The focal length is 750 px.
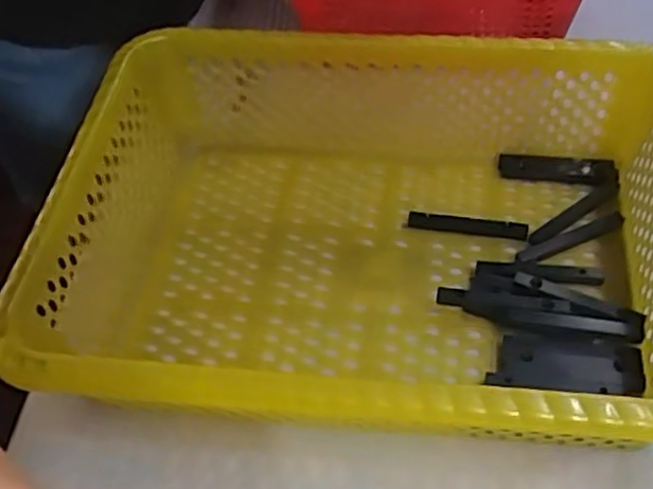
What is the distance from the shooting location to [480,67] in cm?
46.8

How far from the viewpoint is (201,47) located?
1.627 feet

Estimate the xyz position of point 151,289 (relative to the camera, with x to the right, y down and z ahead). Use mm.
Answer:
(-109, 28, 474)

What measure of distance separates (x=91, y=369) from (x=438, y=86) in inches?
10.99

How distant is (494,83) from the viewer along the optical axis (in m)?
0.470

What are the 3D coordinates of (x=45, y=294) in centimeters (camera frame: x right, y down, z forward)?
(-14.5, 2.6, 39.6)

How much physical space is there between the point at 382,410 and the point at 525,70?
243 mm

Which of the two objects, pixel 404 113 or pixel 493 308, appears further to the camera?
pixel 404 113

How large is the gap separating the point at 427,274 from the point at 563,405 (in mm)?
157

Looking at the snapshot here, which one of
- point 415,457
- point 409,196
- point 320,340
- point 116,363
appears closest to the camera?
point 116,363

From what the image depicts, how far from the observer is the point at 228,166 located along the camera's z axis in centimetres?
52.5

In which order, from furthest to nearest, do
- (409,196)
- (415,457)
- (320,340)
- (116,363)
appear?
1. (409,196)
2. (320,340)
3. (415,457)
4. (116,363)

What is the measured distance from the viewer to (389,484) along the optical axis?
386 millimetres

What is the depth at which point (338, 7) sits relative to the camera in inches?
19.82

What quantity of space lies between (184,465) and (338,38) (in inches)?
10.48

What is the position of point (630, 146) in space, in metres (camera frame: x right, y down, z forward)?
(0.195, -0.063, 0.471)

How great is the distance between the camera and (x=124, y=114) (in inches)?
18.76

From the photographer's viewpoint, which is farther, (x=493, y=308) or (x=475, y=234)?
(x=475, y=234)

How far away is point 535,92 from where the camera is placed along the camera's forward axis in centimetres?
46.7

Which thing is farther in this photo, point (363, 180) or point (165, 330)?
point (363, 180)

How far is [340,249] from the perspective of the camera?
1.558 feet

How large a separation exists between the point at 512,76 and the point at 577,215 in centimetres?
9.6

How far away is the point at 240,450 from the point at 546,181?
258 mm
